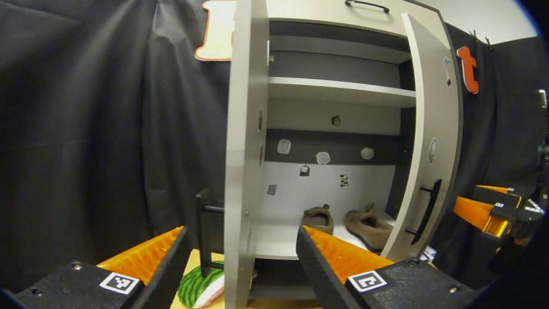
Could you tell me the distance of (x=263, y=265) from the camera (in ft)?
2.078

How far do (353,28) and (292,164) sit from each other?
19.57 inches

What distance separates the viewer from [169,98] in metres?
0.667

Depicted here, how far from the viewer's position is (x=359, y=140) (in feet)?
2.279

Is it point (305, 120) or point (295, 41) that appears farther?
point (305, 120)

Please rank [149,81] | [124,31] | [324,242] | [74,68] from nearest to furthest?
1. [324,242]
2. [74,68]
3. [124,31]
4. [149,81]

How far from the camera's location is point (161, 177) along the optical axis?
702mm

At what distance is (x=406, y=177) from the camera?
0.610m

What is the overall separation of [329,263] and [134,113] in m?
0.735

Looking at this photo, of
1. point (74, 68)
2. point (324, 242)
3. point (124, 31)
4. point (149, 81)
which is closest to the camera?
point (324, 242)

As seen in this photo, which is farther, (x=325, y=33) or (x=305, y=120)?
(x=305, y=120)

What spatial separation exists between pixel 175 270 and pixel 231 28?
2.721 ft

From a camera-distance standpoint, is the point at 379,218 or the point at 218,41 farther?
the point at 218,41

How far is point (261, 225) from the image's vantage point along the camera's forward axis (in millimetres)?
607

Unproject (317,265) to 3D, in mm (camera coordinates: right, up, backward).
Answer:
(25, -68, -101)

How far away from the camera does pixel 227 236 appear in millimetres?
178

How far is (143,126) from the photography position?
0.646 metres

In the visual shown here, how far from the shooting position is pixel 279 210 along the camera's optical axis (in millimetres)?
734

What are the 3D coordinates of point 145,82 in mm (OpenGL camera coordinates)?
(-458, 288, -622)

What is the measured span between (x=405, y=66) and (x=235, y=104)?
0.723 meters

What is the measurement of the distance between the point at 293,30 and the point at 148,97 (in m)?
0.549

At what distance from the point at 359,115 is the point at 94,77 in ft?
2.736

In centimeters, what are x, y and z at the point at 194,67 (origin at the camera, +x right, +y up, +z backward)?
(-28.4, 35.9, -67.8)
